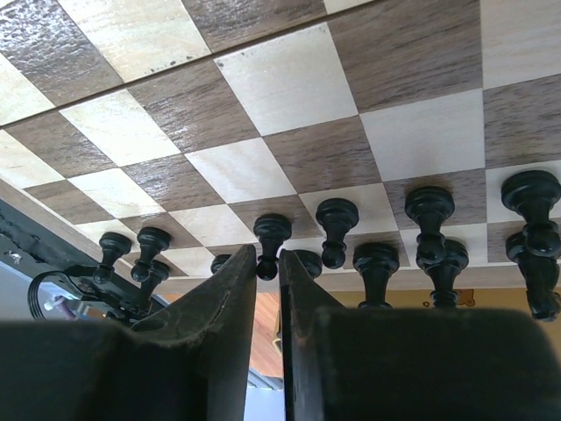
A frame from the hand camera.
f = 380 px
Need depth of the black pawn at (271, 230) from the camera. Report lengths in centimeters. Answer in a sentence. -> Judging by eye, the black pawn at (271, 230) is 15.1 cm from the camera.
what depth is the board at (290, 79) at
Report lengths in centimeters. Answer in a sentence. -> From the viewpoint of this photo, the board at (290, 79) is 9.8 cm away.
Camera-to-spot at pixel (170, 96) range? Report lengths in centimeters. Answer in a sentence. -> The spot at pixel (170, 96) is at a depth of 10.9 cm.
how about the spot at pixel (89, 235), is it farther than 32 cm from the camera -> no
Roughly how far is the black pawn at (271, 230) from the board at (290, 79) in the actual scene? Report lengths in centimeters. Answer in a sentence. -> Taking depth into account, the black pawn at (271, 230) and the board at (290, 79) are 6.8 cm apart.
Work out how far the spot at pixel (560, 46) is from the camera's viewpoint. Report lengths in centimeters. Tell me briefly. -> The depth of the spot at pixel (560, 46) is 7.9 cm.
